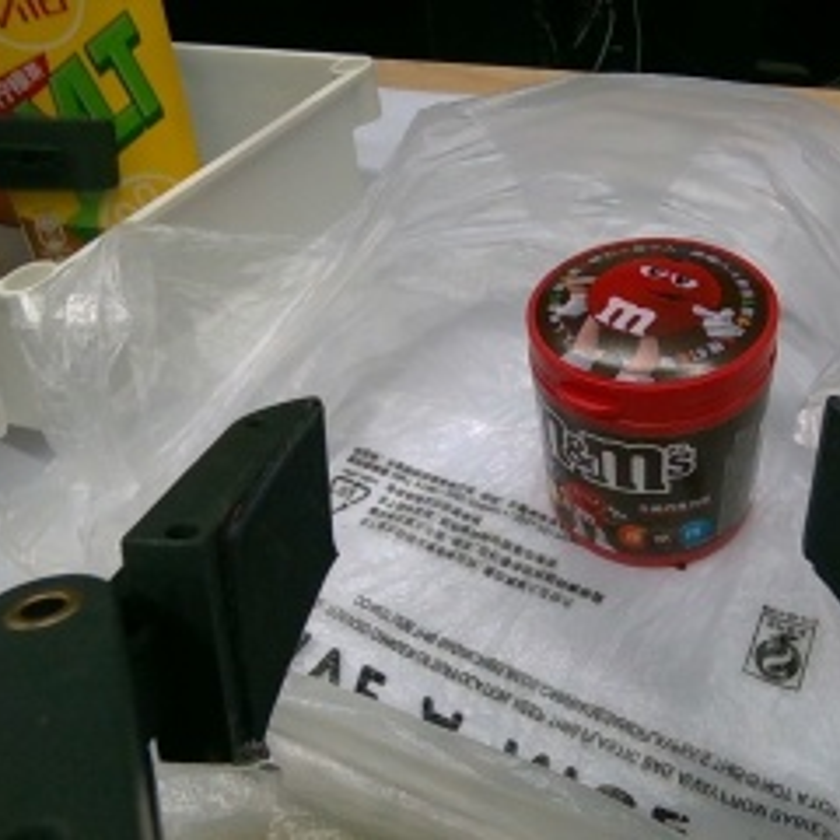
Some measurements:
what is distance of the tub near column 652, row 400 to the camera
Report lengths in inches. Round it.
7 in
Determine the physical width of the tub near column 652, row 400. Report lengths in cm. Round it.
6 cm
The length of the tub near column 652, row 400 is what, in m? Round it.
0.09 m
